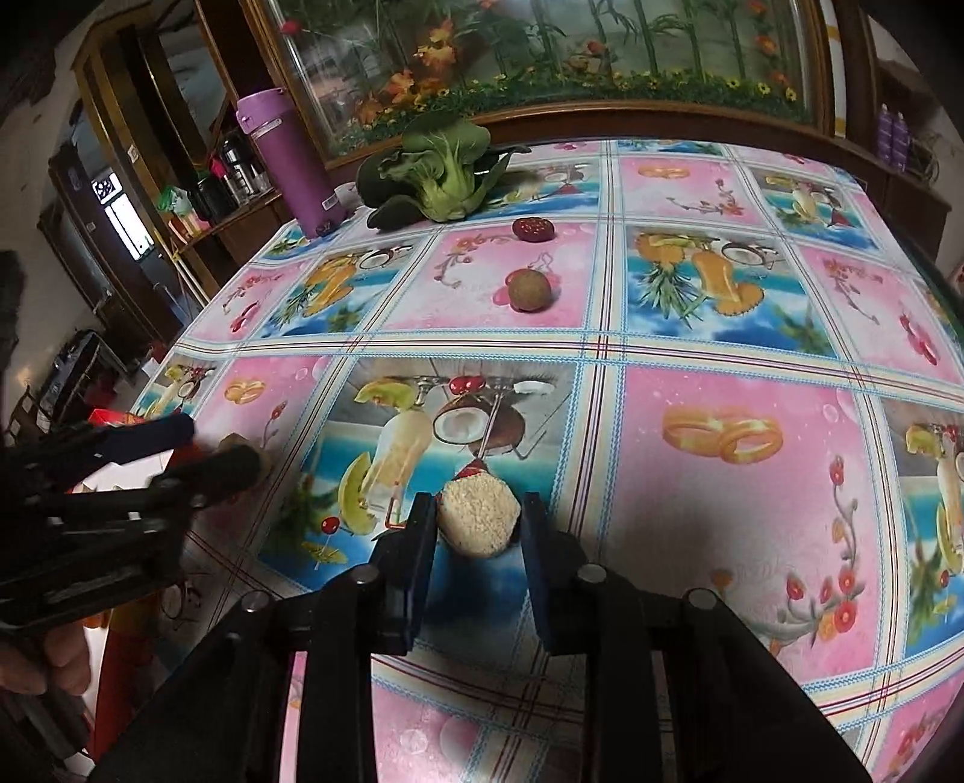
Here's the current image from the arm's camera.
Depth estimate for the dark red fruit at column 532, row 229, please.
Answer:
232 mm
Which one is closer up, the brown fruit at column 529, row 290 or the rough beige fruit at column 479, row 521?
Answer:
the rough beige fruit
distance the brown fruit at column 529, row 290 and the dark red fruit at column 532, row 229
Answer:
82 mm
